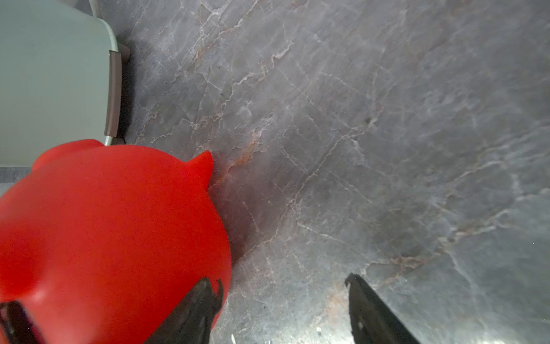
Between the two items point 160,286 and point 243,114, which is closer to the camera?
point 160,286

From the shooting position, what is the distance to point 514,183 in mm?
85

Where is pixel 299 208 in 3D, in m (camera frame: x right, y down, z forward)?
(0.015, 0.020, 0.130)

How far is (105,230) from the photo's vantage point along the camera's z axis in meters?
0.083

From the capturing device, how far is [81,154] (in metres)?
0.096

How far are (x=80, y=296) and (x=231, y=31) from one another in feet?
0.517

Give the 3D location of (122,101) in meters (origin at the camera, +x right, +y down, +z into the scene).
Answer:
(-0.157, -0.068, 0.221)

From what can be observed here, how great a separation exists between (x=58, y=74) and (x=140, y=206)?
149 mm

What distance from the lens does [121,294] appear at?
0.262 ft

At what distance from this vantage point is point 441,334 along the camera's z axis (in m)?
0.098

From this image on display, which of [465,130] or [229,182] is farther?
[229,182]

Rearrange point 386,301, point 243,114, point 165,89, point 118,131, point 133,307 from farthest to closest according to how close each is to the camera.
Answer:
point 118,131
point 165,89
point 243,114
point 386,301
point 133,307

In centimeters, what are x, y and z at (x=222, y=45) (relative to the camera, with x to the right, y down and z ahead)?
(-3.8, -8.7, 15.6)

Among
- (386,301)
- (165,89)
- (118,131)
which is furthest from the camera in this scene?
(118,131)

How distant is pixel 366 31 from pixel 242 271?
157 mm

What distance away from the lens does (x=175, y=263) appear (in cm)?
9.4

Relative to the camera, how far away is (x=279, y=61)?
134 millimetres

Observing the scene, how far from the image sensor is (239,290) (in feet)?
0.506

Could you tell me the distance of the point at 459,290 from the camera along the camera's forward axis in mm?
94

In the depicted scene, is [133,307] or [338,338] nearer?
[133,307]

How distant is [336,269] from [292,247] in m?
0.028

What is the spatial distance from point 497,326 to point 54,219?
175 millimetres

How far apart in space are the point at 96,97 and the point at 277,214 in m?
0.179
